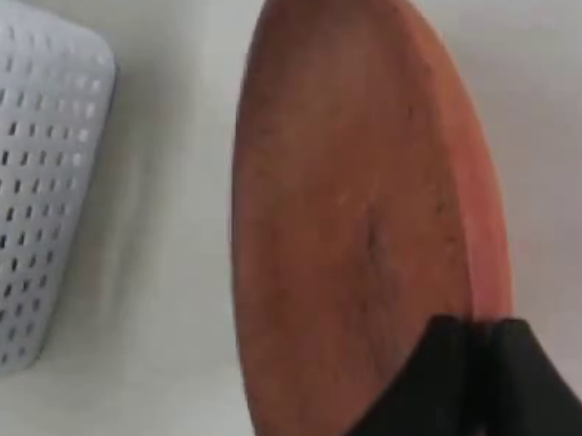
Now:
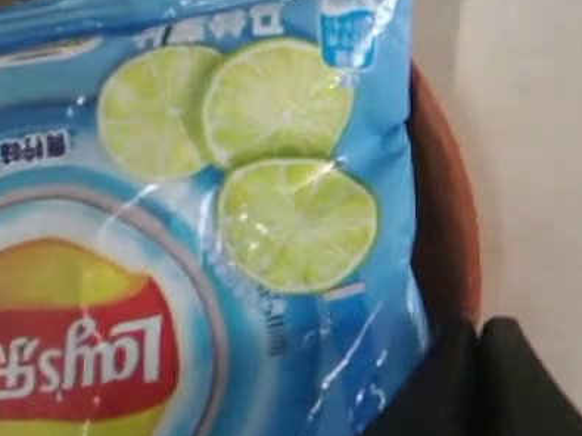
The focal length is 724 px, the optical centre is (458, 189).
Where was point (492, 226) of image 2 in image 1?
[522, 235]
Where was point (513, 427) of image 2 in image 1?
on the gripper
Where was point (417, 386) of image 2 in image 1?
on the gripper
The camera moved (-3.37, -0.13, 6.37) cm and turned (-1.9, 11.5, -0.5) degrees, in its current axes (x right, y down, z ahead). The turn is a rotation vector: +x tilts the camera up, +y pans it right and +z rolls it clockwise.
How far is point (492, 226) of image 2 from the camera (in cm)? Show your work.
In image 1: (522, 235)
Lens distortion: small
Corrected for the turn = (522, 235) rotated by (1.9, -11.5, 0.5) degrees = (376, 211)
Shift in x = 376 − 492 = -116 px
Pixels from centre = 376 − 458 = -82 px
Depth = (focal length × move right − pixels from centre × move ahead) ÷ shift = (724 × (-3.37) − (-82) × 6.37) ÷ (-116) = (-2439.88 − (-522.34)) ÷ (-116) = -1917.54 ÷ (-116) = 16.5 cm
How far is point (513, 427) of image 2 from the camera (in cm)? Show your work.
In image 1: it moves with the camera, so can't triangulate
Depth by eye ≈ 8.2 cm
